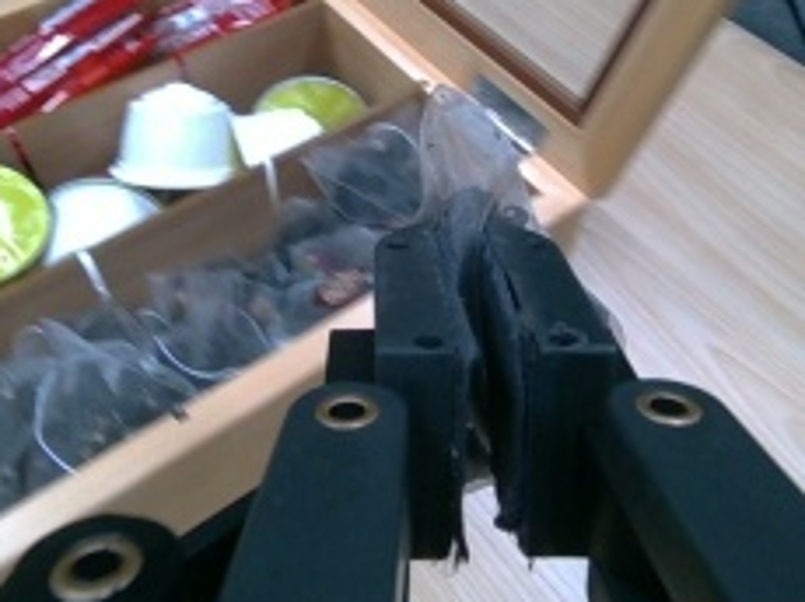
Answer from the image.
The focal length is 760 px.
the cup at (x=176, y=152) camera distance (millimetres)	281
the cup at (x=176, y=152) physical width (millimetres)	39
